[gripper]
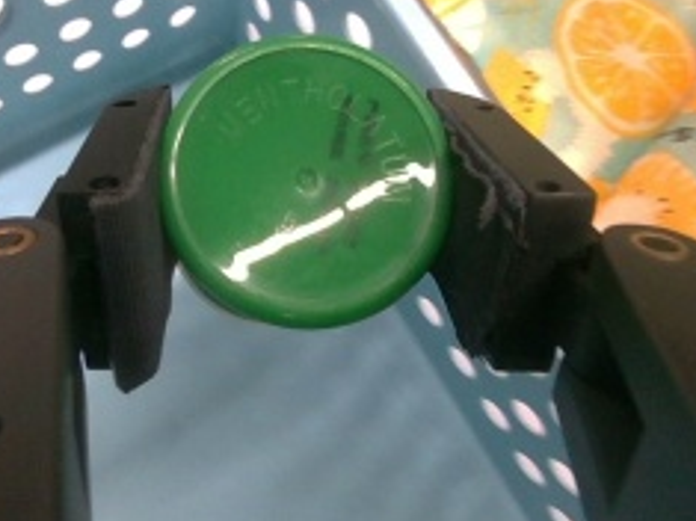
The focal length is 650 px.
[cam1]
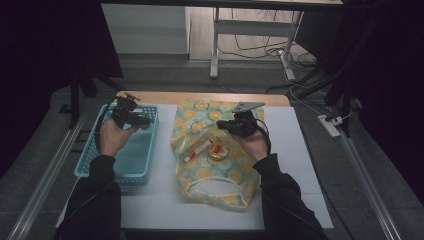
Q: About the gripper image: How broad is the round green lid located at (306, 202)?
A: 0.035 m
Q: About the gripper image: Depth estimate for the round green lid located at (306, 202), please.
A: 0.079 m
